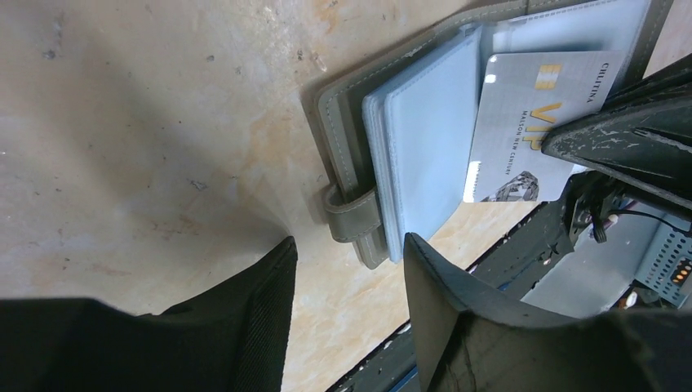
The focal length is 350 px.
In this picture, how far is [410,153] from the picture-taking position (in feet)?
0.469

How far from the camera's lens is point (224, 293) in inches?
3.36

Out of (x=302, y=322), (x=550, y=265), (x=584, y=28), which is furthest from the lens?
(x=550, y=265)

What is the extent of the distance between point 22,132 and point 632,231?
66.9cm

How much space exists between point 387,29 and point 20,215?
126 mm

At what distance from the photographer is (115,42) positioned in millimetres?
87

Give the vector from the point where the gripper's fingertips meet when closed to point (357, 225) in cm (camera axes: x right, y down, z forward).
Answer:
(0.3, -0.7, 0.1)

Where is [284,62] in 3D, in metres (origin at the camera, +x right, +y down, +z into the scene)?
(-0.022, -0.043, 0.113)

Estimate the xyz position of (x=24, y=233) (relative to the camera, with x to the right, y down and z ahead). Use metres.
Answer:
(-0.089, 0.010, 0.095)

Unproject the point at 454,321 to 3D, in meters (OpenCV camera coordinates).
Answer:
(0.021, 0.026, 0.073)

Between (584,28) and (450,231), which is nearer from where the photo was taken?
(584,28)

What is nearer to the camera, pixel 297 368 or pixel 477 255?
pixel 297 368

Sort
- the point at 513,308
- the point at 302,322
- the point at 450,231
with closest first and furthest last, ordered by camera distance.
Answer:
the point at 513,308 < the point at 302,322 < the point at 450,231

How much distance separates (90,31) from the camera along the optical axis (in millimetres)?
83

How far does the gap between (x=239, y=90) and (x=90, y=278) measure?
2.98 inches

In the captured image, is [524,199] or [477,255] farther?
[477,255]

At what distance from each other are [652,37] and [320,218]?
0.534 ft

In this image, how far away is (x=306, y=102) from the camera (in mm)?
125

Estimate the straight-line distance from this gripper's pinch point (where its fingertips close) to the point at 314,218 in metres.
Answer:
0.019

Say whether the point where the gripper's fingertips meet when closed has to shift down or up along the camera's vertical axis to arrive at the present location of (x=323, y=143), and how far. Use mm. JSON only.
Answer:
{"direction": "up", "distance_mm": 40}

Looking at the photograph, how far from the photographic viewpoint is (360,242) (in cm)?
17.2

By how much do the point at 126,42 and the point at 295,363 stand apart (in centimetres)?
17.3

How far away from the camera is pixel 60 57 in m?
0.082

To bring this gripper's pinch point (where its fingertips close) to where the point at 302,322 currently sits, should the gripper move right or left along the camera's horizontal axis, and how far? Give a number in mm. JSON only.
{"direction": "left", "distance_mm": 26}

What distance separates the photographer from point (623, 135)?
15.9 cm

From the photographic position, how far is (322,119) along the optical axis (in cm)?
12.6
